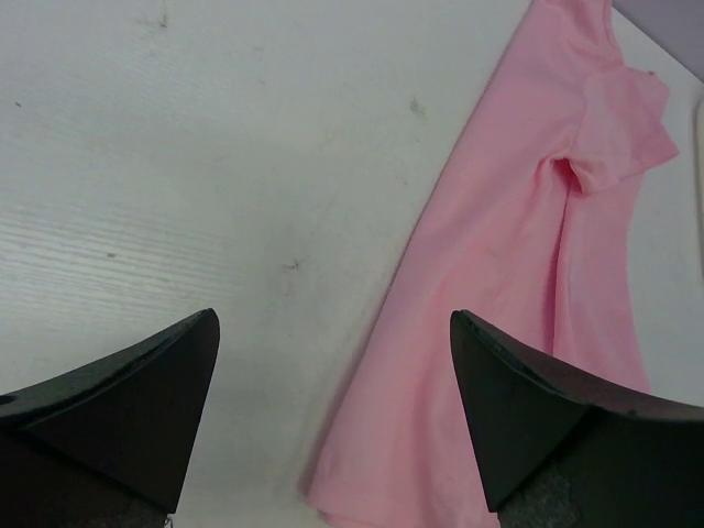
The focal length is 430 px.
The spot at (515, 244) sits 15.3 inches from the camera.
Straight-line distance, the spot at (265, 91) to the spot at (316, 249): 4.3 inches.
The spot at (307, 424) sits 10.8 inches from the camera.
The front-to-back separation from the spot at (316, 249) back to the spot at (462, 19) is 3.8 inches.
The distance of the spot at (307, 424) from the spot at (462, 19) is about 14.5 inches.
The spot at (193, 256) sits 10.0 inches from the camera.
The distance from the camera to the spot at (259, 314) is 10.6 inches.
